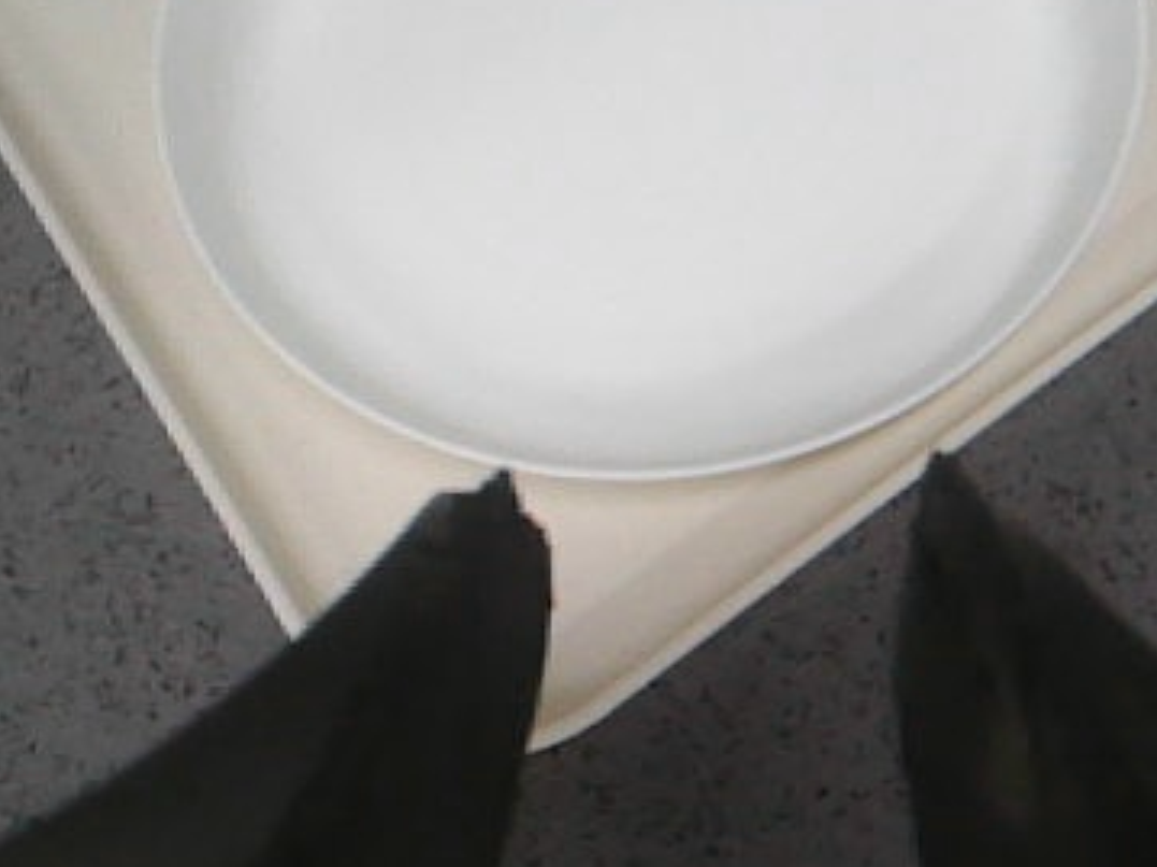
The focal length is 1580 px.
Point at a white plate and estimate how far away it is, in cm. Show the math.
Pixel: (649, 40)
Edge pixels: (159, 59), (1142, 59)
Size in the image = 1142 - 159 = 983 px
True size ≈ 18.4 cm
Distance from the camera = focal length * true size / size in the image = 1580 * 18.4 / 983 = 29.6 cm
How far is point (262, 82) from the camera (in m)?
0.311
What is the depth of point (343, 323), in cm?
28.9
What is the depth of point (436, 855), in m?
0.098
